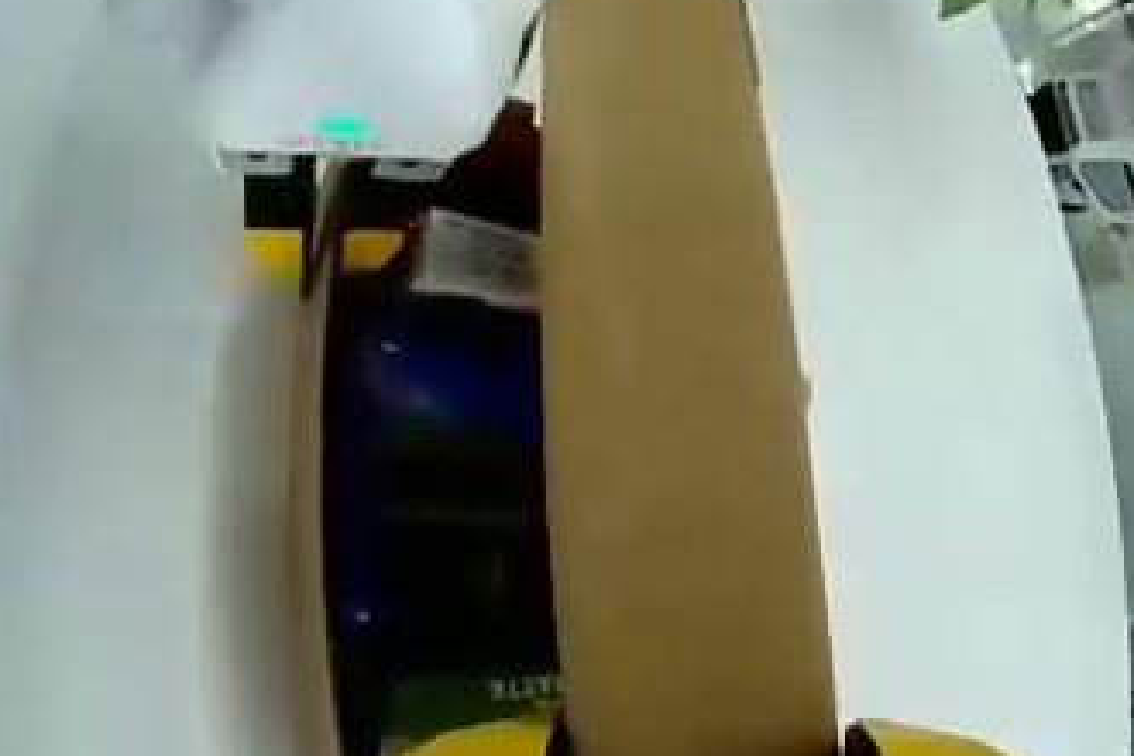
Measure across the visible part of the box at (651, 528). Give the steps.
Physical size: about 3.9 cm
Edges: (550, 539), (813, 513)
Size in pixels = sqrt((813 - 550)^2 + (539 - 513)^2) = 264 px
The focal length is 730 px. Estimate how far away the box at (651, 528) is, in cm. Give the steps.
Distance from the camera = focal length * physical size / size in pixels = 730 * 3.9 / 264 = 10.8 cm
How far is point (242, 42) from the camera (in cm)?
8.6
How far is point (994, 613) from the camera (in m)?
0.511
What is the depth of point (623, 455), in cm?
10.6
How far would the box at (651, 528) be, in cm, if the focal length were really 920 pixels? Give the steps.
Distance from the camera = focal length * physical size / size in pixels = 920 * 3.9 / 264 = 13.6 cm
